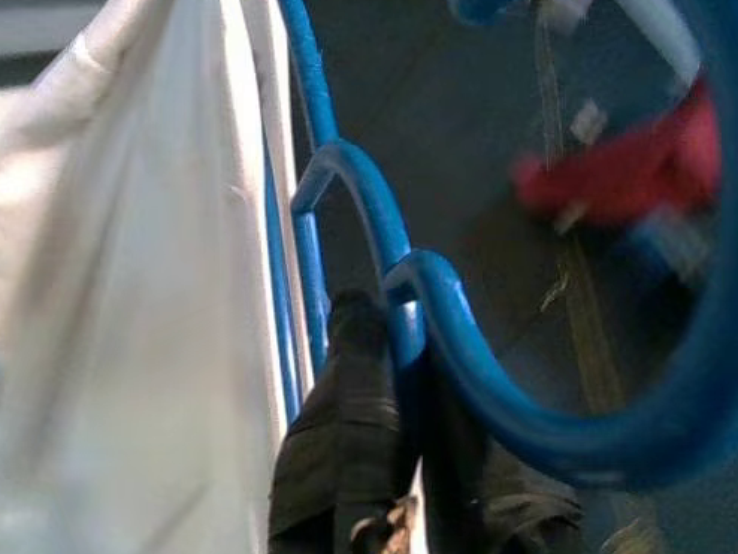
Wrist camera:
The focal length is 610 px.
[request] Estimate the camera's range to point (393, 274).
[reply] Along the camera's viewing axis, point (393, 274) is 9.0 centimetres out.
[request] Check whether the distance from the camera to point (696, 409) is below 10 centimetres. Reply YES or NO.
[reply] YES
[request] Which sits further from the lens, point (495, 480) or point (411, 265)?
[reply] Comparing point (495, 480) and point (411, 265), the more distant object is point (411, 265).
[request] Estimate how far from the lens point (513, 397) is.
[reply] The camera sees point (513, 397) at a depth of 6.9 centimetres.
